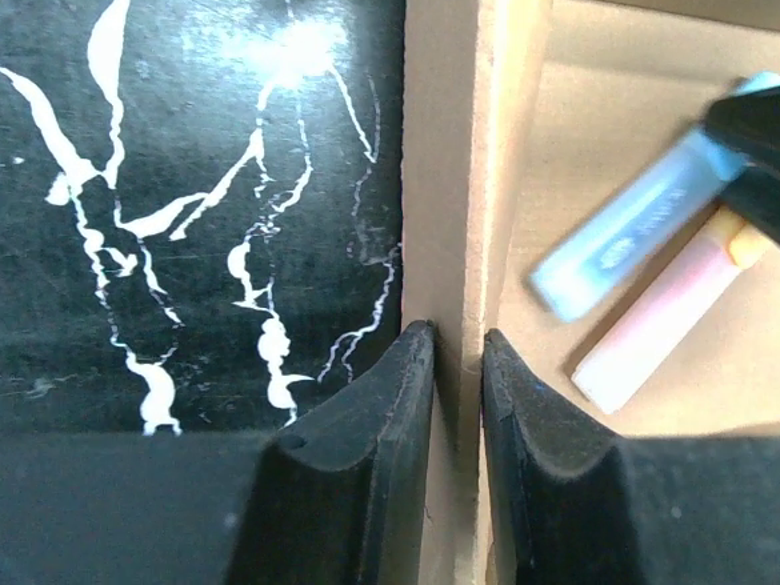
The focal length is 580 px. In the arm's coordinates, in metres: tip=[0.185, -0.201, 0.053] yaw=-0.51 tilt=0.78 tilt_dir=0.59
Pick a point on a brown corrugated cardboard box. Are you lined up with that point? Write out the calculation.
Brown corrugated cardboard box: pixel (563, 81)
Where the gripper would land if it went straight down: (412, 307)
Error right in the picture ~ 0.052 m
Error up in the picture ~ 0.069 m
Picture right, in the arm's axes = (cos(yaw), sin(yaw)) = (cos(-0.51), sin(-0.51)) = (0.873, -0.488)
Picture up, in the arm's axes = (-sin(yaw), cos(yaw)) = (0.488, 0.873)
Move = error right * picture right + error up * picture up = 0.052 * (0.873, -0.488) + 0.069 * (0.488, 0.873) = (0.079, 0.035) m
Goal = tip + move = (0.185, -0.201) + (0.079, 0.035) = (0.264, -0.166) m
Length of the move = sqrt(0.079**2 + 0.035**2) = 0.086 m
Lined up (within 0.02 m)? 0.086 >= 0.02, so no
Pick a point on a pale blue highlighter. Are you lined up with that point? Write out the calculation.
Pale blue highlighter: pixel (680, 184)
Where the gripper would land if it went straight down: (412, 307)
Error right in the picture ~ 0.092 m
Error up in the picture ~ 0.036 m
Picture right, in the arm's axes = (cos(yaw), sin(yaw)) = (cos(-0.51), sin(-0.51)) = (0.873, -0.488)
Picture up, in the arm's axes = (-sin(yaw), cos(yaw)) = (0.488, 0.873)
Move = error right * picture right + error up * picture up = 0.092 * (0.873, -0.488) + 0.036 * (0.488, 0.873) = (0.098, -0.013) m
Goal = tip + move = (0.185, -0.201) + (0.098, -0.013) = (0.283, -0.214) m
Length of the move = sqrt(0.098**2 + (-0.013)**2) = 0.099 m
Lined up (within 0.02 m)? 0.099 >= 0.02, so no
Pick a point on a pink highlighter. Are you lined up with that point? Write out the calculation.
Pink highlighter: pixel (727, 245)
Where the gripper would land if it went straight down: (412, 307)
Error right in the picture ~ 0.115 m
Error up in the picture ~ 0.014 m
Picture right, in the arm's axes = (cos(yaw), sin(yaw)) = (cos(-0.51), sin(-0.51)) = (0.873, -0.488)
Picture up, in the arm's axes = (-sin(yaw), cos(yaw)) = (0.488, 0.873)
Move = error right * picture right + error up * picture up = 0.115 * (0.873, -0.488) + 0.014 * (0.488, 0.873) = (0.107, -0.044) m
Goal = tip + move = (0.185, -0.201) + (0.107, -0.044) = (0.292, -0.245) m
Length of the move = sqrt(0.107**2 + (-0.044)**2) = 0.116 m
Lined up (within 0.02 m)? 0.116 >= 0.02, so no
